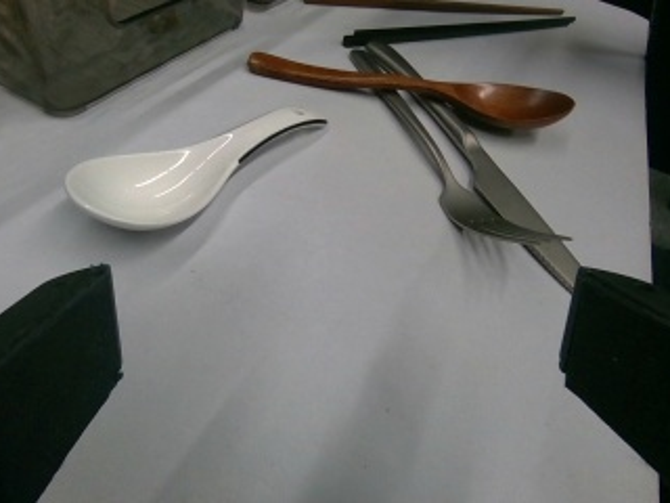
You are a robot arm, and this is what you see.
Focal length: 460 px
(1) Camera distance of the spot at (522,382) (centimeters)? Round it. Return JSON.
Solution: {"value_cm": 16}
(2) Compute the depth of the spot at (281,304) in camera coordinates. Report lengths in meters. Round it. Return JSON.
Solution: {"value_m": 0.16}
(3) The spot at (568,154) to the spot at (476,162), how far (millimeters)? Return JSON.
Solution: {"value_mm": 70}
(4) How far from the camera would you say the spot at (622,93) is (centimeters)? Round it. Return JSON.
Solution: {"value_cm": 34}
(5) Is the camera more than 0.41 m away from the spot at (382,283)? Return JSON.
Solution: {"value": false}
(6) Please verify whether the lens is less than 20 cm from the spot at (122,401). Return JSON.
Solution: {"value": true}
